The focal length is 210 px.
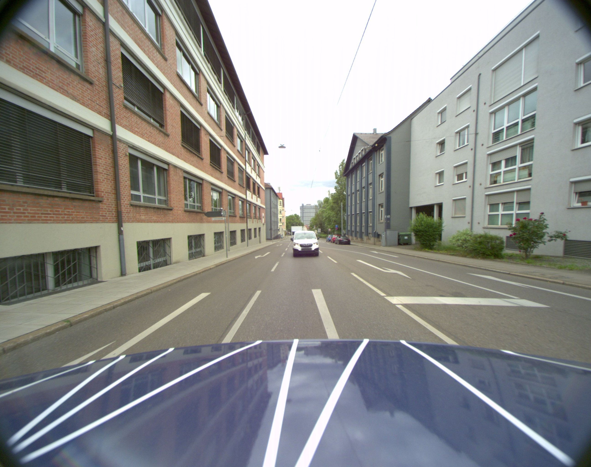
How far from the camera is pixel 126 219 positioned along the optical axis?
311 inches

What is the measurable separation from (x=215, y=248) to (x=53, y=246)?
11.3 metres

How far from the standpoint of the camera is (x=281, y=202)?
80.0 m

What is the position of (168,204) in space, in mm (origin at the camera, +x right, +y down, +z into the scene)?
(-6521, -1599, 10566)

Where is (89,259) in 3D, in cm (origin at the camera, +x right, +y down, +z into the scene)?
(-659, 74, 659)

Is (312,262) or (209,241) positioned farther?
(209,241)

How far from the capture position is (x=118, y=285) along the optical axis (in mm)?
6806

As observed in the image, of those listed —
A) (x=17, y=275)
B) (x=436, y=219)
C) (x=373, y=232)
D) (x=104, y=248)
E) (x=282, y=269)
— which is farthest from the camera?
(x=373, y=232)

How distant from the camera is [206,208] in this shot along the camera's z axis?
48.4 ft

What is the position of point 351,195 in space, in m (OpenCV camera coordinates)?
(10.43, -7.63, 39.72)

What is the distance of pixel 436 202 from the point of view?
19.3 meters

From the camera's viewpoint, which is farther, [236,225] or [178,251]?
[236,225]

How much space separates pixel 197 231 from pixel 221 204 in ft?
18.2

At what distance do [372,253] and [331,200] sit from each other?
48151mm

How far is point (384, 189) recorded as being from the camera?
2479 cm

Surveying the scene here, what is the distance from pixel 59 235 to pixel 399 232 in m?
26.2

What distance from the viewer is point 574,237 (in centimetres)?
973

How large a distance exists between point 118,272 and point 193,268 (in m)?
3.16

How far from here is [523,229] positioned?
981 centimetres

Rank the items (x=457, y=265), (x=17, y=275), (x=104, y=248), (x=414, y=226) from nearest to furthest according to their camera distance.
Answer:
(x=17, y=275), (x=104, y=248), (x=457, y=265), (x=414, y=226)

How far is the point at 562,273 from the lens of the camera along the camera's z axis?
810cm

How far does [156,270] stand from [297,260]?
289 inches

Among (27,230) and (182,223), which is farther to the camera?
(182,223)
